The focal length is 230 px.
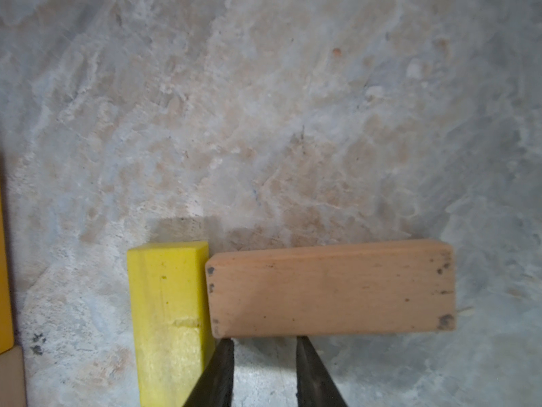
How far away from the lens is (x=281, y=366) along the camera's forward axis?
0.101m

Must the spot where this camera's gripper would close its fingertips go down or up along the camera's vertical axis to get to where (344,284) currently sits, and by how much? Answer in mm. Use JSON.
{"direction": "up", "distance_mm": 27}

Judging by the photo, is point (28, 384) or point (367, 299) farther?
point (28, 384)

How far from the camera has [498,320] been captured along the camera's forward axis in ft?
0.314

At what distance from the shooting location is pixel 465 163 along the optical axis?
9.5 centimetres

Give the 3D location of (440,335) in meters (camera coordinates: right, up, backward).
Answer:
(0.072, -0.053, -0.097)

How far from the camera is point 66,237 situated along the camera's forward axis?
0.106 metres

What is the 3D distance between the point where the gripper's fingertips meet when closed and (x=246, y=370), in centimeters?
2.2

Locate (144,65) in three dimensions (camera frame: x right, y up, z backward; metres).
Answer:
(-0.057, 0.057, -0.102)

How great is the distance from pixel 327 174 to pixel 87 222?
0.373ft

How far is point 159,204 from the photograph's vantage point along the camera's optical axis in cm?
10.3

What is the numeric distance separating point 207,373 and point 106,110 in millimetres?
111

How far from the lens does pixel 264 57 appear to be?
0.099m

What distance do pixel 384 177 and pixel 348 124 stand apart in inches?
0.99

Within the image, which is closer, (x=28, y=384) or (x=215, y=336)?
(x=215, y=336)

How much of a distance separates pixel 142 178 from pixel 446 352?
0.497ft

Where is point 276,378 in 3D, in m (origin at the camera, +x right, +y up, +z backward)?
(0.002, -0.076, -0.102)

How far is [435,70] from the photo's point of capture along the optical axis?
0.095 metres

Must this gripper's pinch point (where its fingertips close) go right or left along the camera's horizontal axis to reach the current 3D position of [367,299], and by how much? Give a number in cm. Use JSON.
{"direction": "right", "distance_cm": 3.9}

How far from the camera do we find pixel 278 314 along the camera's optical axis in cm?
8.6

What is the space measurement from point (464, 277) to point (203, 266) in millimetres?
108

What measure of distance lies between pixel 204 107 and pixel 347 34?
6.5 centimetres

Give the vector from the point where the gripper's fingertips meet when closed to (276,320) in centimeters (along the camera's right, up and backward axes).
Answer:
(0.5, 1.4, 0.6)

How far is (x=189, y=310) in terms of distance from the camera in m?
0.088
